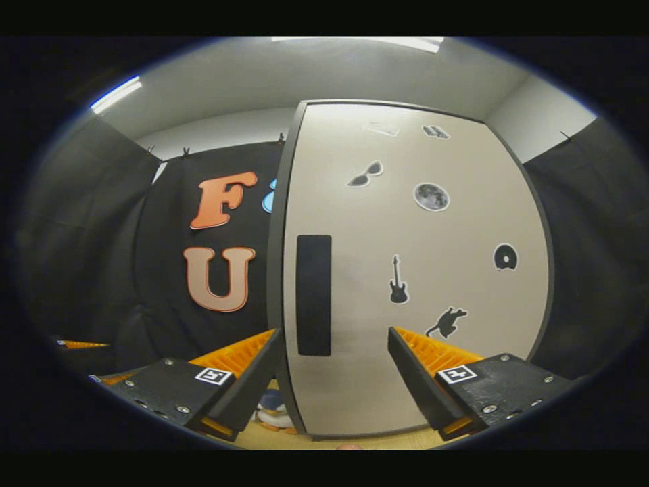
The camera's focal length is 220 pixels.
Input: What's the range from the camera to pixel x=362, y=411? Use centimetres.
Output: 16.1 centimetres
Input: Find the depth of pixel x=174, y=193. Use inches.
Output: 23.0 inches
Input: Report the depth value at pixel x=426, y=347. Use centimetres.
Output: 10.6 centimetres
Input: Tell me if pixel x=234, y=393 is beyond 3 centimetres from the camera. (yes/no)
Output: yes
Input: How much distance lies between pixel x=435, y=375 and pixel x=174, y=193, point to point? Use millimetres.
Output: 806 millimetres
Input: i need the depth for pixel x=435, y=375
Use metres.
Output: 0.070 metres
